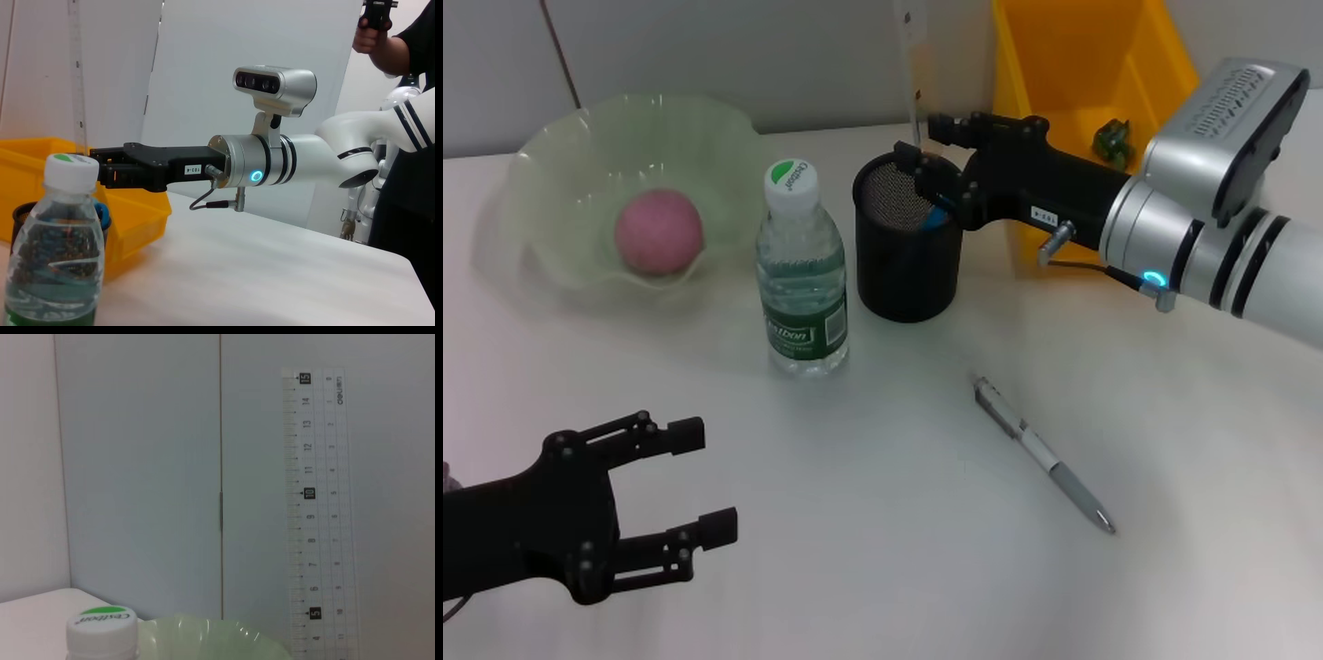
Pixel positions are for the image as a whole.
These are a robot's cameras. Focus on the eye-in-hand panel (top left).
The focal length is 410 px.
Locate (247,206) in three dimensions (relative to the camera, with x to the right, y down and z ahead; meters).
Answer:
(0.076, 0.094, 0.907)

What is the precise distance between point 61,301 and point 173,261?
0.323 m

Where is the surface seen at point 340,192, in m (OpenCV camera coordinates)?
(0.779, 0.177, 2.530)

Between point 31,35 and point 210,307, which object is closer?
point 210,307

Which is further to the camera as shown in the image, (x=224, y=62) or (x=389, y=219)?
(x=389, y=219)

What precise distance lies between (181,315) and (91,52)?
464 millimetres

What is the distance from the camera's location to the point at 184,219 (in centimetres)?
75.1

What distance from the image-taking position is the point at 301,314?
496mm

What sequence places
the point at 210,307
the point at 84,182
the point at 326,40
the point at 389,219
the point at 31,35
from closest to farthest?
1. the point at 84,182
2. the point at 210,307
3. the point at 31,35
4. the point at 326,40
5. the point at 389,219

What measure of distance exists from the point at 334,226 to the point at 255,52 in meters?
1.924

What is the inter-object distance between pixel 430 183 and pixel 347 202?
1.472 metres

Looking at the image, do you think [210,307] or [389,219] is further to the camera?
[389,219]

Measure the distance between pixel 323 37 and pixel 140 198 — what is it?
49.9cm

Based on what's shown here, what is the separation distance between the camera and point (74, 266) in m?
0.260

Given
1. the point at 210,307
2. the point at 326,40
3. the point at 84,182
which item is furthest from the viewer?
the point at 326,40

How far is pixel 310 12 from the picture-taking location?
2.702 feet

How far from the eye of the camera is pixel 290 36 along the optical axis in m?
0.838

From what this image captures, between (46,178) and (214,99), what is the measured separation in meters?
0.662

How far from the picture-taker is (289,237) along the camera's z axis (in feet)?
2.539

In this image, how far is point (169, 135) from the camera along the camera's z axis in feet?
3.047

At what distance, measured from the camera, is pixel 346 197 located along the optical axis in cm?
247.7

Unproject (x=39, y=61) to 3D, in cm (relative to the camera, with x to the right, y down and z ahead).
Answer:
(-24.4, -14.5, 58.6)

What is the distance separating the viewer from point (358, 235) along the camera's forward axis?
2.359m
